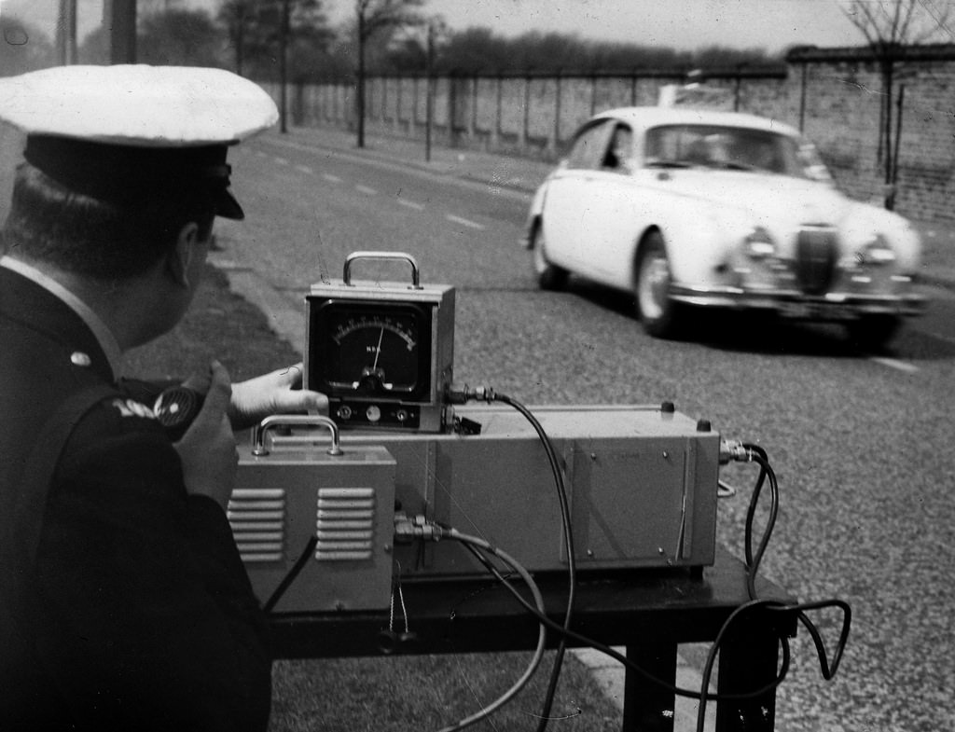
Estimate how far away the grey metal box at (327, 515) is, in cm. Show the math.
Edges: (311, 444), (311, 613)
True size: about 21.7 cm
Size in pixels = 613 - 444 = 169 px
Focal length: about 1420 px
Distance from the camera = focal length * true size / size in pixels = 1420 * 21.7 / 169 = 182.3 cm
